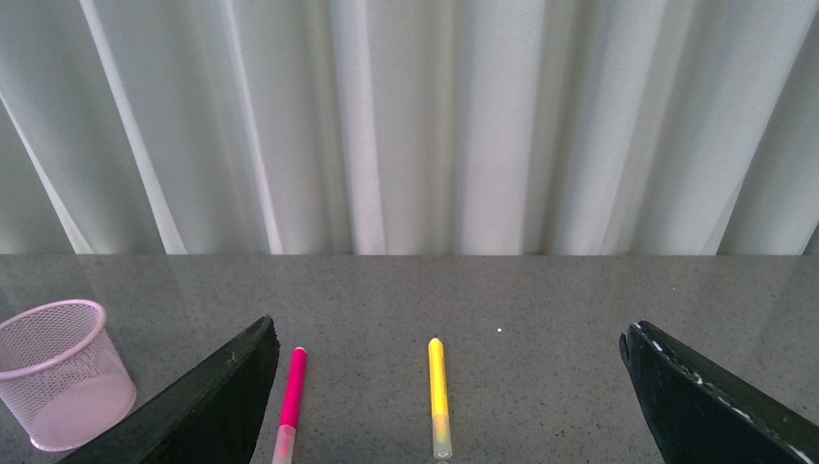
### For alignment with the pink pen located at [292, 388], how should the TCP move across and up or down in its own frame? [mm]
120 millimeters left / 278 millimeters down.

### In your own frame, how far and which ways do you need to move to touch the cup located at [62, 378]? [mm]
287 millimeters left / 211 millimeters down / 178 millimeters forward.

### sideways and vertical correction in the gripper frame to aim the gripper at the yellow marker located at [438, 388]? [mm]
20 millimeters right / 274 millimeters down.

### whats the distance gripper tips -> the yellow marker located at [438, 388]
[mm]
358 millimeters.

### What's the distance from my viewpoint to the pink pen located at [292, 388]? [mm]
441 millimeters.

